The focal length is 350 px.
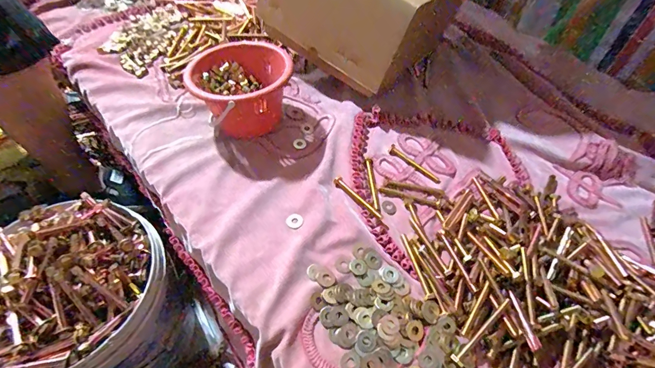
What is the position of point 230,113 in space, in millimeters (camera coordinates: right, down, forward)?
(-155, -113, 563)

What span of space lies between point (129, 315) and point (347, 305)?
0.345 m

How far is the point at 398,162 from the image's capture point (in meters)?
0.636

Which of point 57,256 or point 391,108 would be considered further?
point 391,108

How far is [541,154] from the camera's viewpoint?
0.675 meters

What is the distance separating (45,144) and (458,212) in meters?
0.894

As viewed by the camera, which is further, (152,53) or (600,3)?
(600,3)

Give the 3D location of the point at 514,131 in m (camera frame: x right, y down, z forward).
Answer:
(0.375, -0.105, 0.702)

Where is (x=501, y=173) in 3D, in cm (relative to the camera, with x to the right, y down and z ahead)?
(31.7, -1.9, 63.9)

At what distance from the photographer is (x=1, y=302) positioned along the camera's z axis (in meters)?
0.523

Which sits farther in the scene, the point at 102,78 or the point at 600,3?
the point at 600,3

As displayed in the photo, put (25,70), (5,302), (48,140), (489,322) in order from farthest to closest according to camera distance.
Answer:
(48,140) → (25,70) → (5,302) → (489,322)

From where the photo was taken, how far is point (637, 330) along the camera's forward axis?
0.449 meters

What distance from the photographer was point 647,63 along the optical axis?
32.54 inches

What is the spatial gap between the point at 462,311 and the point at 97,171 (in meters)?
0.860

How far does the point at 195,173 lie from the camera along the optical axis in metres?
0.586

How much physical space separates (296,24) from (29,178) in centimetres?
66.2

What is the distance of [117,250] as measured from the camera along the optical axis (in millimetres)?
575

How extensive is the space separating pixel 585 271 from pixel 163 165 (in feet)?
2.163

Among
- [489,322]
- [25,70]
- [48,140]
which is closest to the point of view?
[489,322]

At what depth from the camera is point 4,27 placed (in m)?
0.608

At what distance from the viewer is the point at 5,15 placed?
58.9 cm

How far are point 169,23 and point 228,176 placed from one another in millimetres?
475
